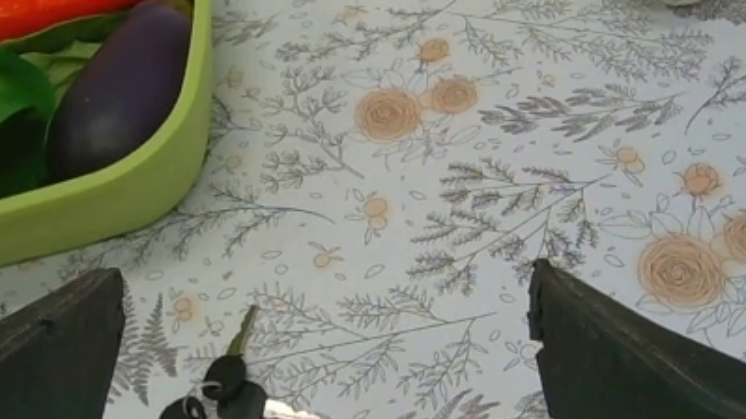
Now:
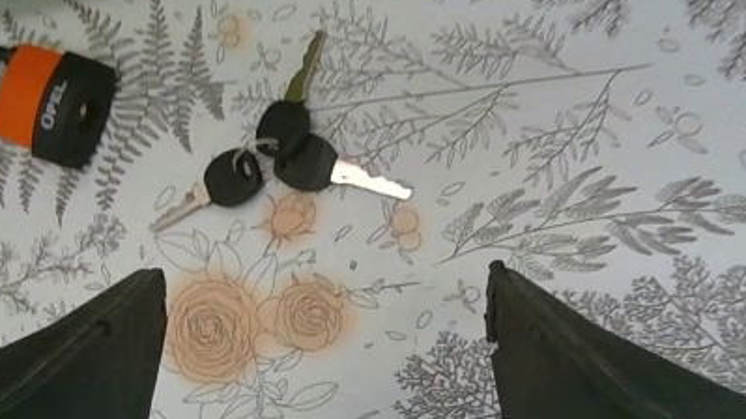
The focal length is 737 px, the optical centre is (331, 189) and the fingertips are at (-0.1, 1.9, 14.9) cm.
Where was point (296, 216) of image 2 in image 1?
out of view
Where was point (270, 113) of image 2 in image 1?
[214, 366]
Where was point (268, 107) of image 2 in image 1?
[212, 363]
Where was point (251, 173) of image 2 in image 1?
[198, 415]
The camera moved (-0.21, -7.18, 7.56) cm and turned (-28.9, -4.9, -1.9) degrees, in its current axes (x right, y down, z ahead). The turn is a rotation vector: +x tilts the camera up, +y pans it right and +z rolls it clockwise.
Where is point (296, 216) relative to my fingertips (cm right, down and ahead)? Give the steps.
Match in image 1: out of view, so can't triangulate
Depth: about 29.0 cm
Right of the camera = (x - centre x) * depth / focal length = (296 - 331) * 29.0 / 737 = -1.4 cm
Down from the camera = (y - centre y) * depth / focal length = (216 - 189) * 29.0 / 737 = 1.1 cm
Offset = (right, down, depth) - fingertips = (-1.4, 1.1, 29.0) - (-0.1, 1.9, 14.9) = (-1.3, -0.8, 14.1) cm
Would the fingertips close on that exact spot? no
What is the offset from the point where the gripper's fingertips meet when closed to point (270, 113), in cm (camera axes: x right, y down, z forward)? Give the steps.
Match in image 1: (214, 366)
Lens distortion: small
With the camera's turn undone = (214, 366) rotated by (28.9, 4.9, 1.9) degrees = (279, -17)
Parallax in y = -17 - 113 = -130 px
Pixels from centre = -17 - 189 = -206 px
Depth = (focal length * move down - pixels from centre * move ahead) / parallax = (737 * (-7.18) - (-206) * 7.56) / (-130) = (-5291.66 - (-1557.36)) / (-130) = -3734.3 / (-130) = 28.7 cm
Right of the camera = (x - centre x) * depth / focal length = (270 - 331) * 28.7 / 737 = -2.4 cm
Down from the camera = (y - centre y) * depth / focal length = (113 - 189) * 28.7 / 737 = -3.0 cm
Offset = (right, down, depth) - fingertips = (-2.4, -3.0, 28.7) - (-0.1, 1.9, 14.9) = (-2.3, -4.9, 13.8) cm
Would the fingertips close on that exact spot? no
